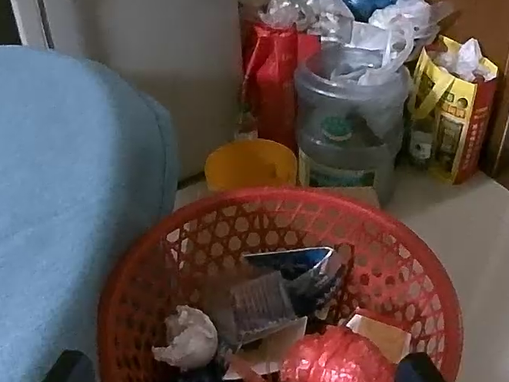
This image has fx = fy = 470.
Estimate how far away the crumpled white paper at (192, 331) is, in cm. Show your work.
Real size ≈ 4.9 cm
Opposite edges: (177, 366), (202, 311)
Size in the image = sqrt((202 - 177)^2 + (366 - 311)^2) = 60 px
Distance = focal length * real size / size in the image = 470 * 4.9 / 60 = 38.4 cm
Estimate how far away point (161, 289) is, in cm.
38.5
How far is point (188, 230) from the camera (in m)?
0.398
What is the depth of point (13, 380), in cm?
21.9
